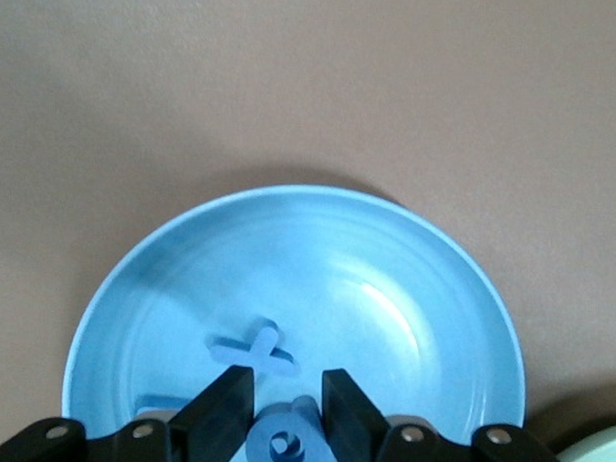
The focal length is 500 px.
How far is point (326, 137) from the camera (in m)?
0.22
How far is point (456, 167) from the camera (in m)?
0.23
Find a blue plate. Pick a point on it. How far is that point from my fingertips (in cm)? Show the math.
Where the fingertips would meet: pixel (288, 404), depth ≈ 16.4 cm
Blue plate: pixel (325, 275), depth ≈ 22.2 cm
Forward = object depth − fingertip depth = 22.2 − 16.4 = 5.8 cm
Right of the fingertips ≈ 1.3 cm
Down from the fingertips ≈ -3.6 cm
Total distance = √(forward² + right² + down²) = √(5.8² + 1.3² + (-3.6)²) = 6.9 cm
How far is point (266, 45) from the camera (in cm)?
21.1
